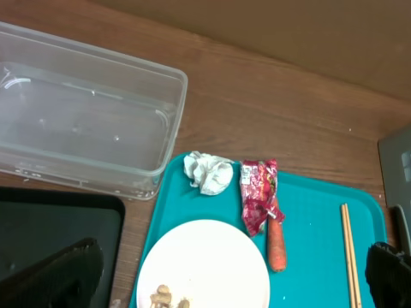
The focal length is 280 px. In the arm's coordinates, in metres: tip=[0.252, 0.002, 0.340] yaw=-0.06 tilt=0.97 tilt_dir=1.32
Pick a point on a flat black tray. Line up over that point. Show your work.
Flat black tray: pixel (39, 235)
Where the gripper would land: (168, 288)
Gap right in the image ≈ -0.182 m
Gap up in the image ≈ 0.062 m
Image right, in the arm's axes = (cos(yaw), sin(yaw)) = (cos(-0.06), sin(-0.06)) = (0.998, -0.060)
Image up, in the arm's axes = (-sin(yaw), cos(yaw)) = (0.060, 0.998)
Move = gap right × image right + gap up × image up = -0.182 × (0.998, -0.060) + 0.062 × (0.060, 0.998) = (-0.178, 0.073) m
Target = tip + move = (0.252, 0.002) + (-0.178, 0.073) = (0.074, 0.075) m
Length of the move = √((-0.178)² + 0.073²) = 0.192 m
Lined up to begin with (within 0.02 m)? 0.192 ≥ 0.02, so no
